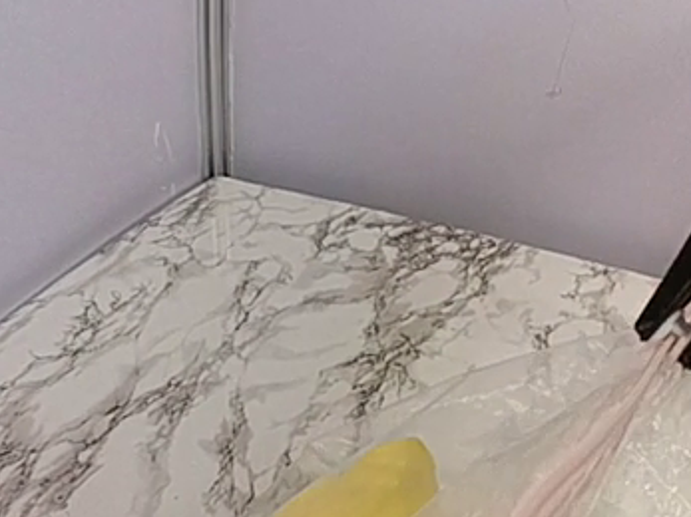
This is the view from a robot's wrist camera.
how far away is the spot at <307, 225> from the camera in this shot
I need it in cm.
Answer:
roughly 79.7 cm
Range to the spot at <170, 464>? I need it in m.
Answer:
roughly 0.471 m
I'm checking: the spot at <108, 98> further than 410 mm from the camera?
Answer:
yes
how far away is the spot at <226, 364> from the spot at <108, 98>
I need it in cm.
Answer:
roughly 36.4 cm
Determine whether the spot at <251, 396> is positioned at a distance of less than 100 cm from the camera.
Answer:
yes
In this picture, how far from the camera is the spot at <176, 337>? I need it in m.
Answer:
roughly 0.604 m
